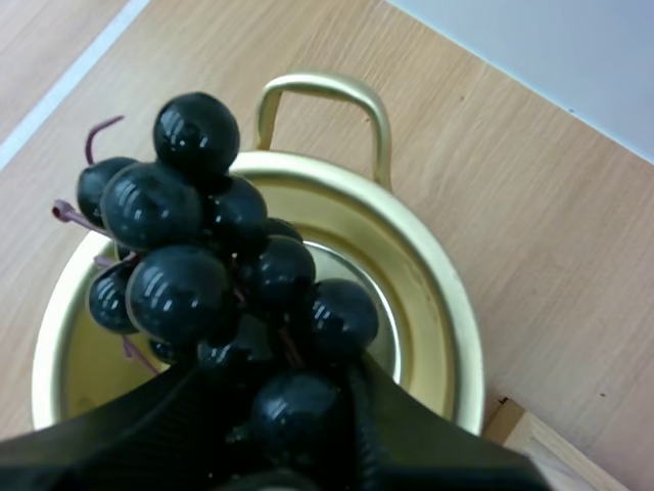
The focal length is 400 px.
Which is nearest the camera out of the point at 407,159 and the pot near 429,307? pot near 429,307
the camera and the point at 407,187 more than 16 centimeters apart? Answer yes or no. yes
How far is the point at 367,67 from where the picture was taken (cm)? 23.4
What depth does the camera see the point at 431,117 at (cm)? 22.6
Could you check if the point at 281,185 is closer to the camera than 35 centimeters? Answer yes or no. yes
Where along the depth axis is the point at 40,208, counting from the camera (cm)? 23.7
